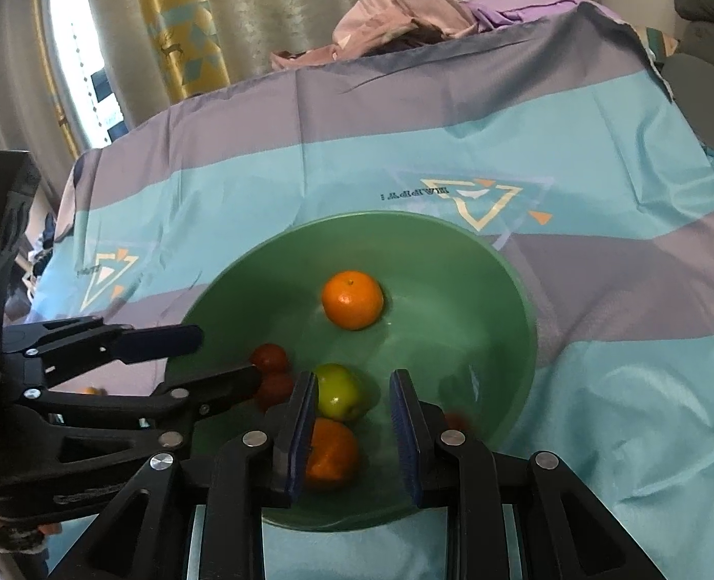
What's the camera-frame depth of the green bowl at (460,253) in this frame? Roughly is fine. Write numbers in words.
Nineteen centimetres

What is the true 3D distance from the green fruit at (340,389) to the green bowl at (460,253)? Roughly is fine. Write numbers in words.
Eleven centimetres

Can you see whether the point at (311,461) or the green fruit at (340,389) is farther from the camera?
The green fruit at (340,389)

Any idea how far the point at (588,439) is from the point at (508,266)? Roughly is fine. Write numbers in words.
Twelve centimetres

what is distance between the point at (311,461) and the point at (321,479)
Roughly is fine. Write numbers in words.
One centimetre

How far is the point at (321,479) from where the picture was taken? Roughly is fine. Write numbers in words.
Fourteen centimetres

